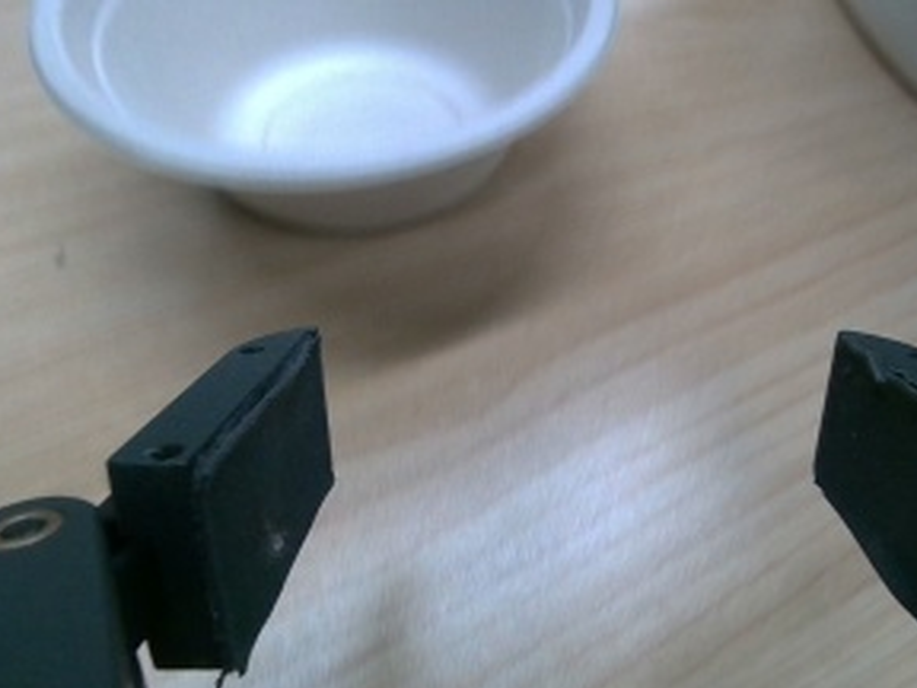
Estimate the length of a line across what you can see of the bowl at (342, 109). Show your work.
Real span ≈ 9.6 cm
Opposite edges: (71, 114), (552, 114)
Apparent span = 552 - 71 = 481 px
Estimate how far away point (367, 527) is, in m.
0.140
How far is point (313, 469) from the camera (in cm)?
9.9
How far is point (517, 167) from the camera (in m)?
0.196
